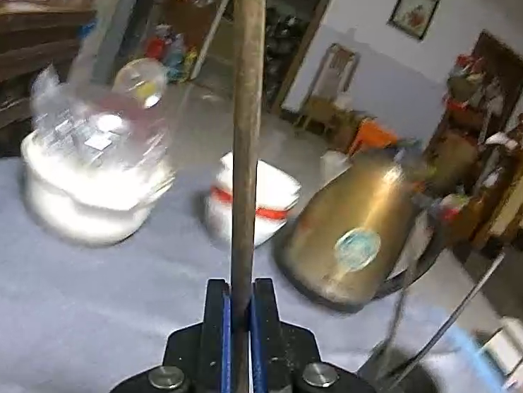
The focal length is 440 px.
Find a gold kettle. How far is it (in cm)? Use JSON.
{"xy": [340, 251], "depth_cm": 53.5}
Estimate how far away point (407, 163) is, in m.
0.54
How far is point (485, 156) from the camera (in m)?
4.41
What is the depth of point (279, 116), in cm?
473.2
